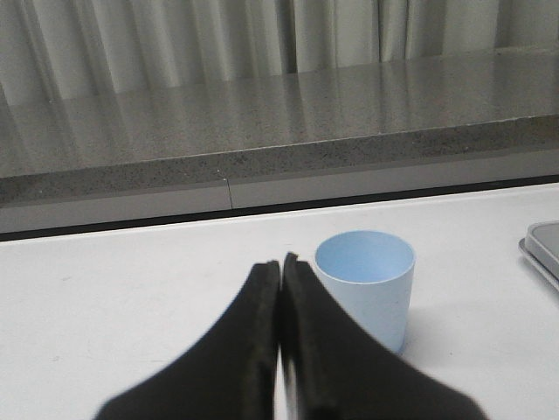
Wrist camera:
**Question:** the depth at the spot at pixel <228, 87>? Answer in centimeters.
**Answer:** Roughly 103.2 centimeters.

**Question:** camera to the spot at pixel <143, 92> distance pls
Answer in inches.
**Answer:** Maybe 43.3 inches.

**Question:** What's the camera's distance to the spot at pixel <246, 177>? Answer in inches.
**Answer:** That's 22.5 inches.

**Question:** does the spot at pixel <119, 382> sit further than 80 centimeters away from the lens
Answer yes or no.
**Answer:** no

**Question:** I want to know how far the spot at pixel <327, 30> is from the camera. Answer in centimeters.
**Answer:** That's 109.8 centimeters.

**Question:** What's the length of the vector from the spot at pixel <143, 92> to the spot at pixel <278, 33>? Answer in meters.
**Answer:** ~0.372 meters

